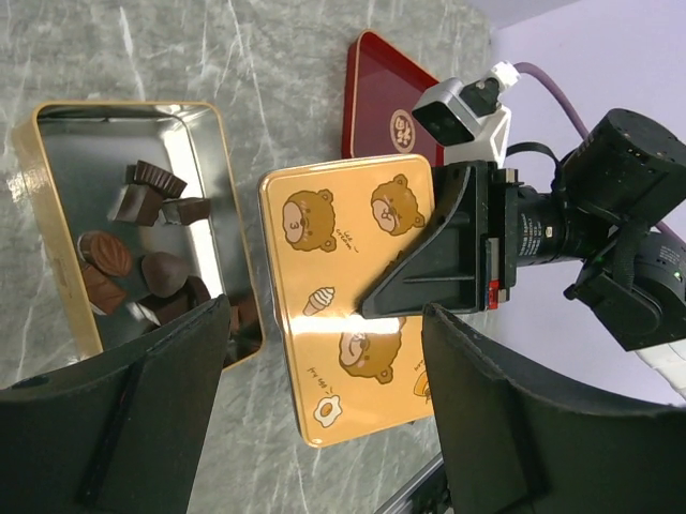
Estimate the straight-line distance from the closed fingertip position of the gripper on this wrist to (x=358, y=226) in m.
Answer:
0.132

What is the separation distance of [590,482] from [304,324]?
0.225 meters

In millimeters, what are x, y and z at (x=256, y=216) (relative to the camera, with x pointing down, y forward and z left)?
(-39, 384, 77)

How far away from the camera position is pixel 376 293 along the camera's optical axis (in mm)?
271

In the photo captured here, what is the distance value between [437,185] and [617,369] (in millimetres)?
656

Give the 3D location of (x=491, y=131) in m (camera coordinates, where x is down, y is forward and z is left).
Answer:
(-0.088, 0.286, -0.103)

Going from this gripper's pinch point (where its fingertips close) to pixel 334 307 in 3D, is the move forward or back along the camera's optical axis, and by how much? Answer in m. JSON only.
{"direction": "forward", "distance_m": 0.127}

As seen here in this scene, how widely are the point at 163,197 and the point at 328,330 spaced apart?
0.153m

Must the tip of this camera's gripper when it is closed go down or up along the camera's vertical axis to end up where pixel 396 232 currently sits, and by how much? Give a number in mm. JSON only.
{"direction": "up", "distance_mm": 36}

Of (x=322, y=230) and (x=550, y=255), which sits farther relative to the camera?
(x=550, y=255)

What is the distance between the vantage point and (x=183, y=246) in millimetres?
328

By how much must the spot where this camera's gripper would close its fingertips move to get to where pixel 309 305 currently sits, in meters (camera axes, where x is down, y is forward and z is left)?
(0.012, 0.122, 0.015)

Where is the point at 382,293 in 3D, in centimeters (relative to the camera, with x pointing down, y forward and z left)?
(2.2, 27.3, -2.6)

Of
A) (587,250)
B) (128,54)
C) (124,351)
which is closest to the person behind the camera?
(124,351)

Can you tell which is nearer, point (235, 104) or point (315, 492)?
point (235, 104)

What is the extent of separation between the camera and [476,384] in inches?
3.53

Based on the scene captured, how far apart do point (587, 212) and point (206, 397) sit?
0.925 ft

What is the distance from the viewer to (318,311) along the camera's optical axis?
0.274 m

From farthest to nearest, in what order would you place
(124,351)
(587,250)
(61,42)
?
(587,250) > (61,42) > (124,351)

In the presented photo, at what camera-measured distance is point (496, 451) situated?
0.256 feet

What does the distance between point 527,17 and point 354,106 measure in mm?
509

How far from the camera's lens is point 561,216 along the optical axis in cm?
30.6

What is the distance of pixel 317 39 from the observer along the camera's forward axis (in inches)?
17.05

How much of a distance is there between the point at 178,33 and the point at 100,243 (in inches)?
6.96

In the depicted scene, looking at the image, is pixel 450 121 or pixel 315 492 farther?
pixel 315 492

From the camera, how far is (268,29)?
38.7 cm

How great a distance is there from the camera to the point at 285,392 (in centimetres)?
41.5
